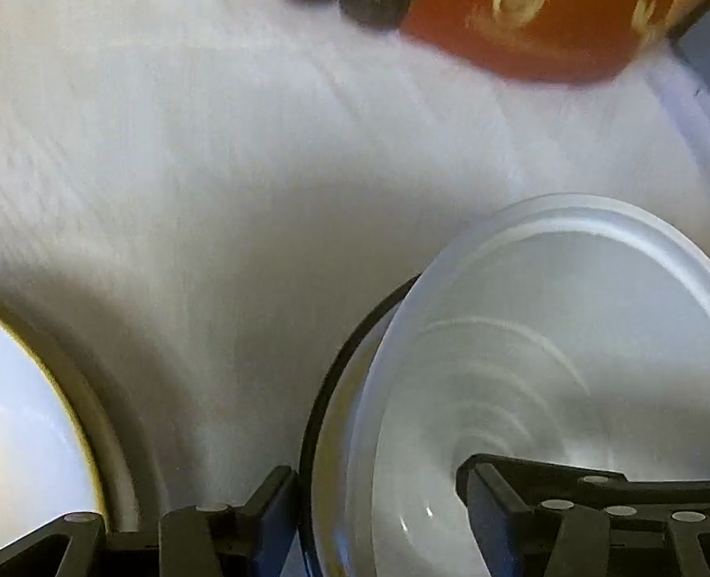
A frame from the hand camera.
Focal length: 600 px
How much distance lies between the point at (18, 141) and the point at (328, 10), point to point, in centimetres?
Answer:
20.5
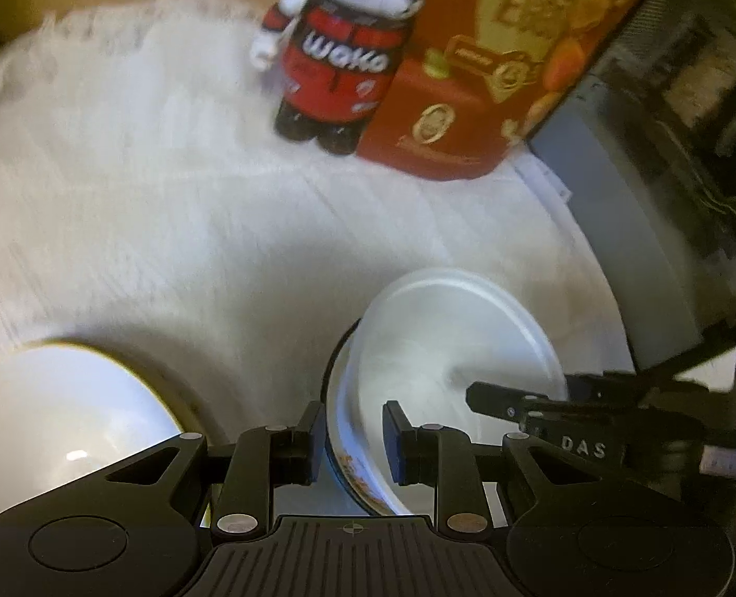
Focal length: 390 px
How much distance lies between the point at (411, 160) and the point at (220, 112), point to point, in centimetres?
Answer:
19.1
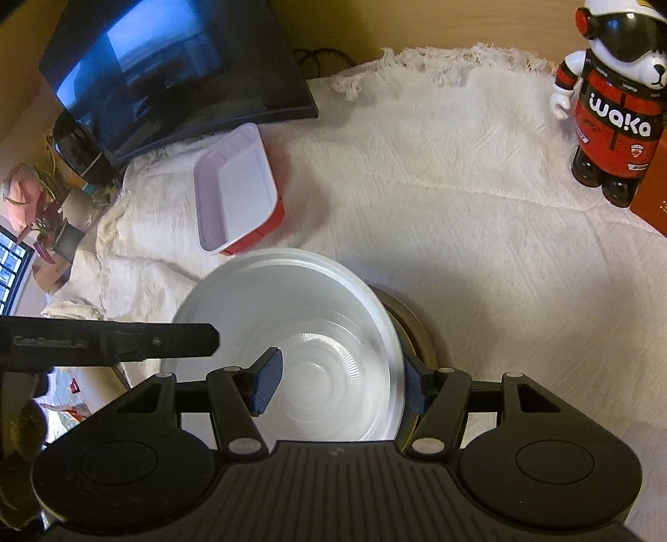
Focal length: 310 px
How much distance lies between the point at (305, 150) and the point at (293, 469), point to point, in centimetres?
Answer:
37.3
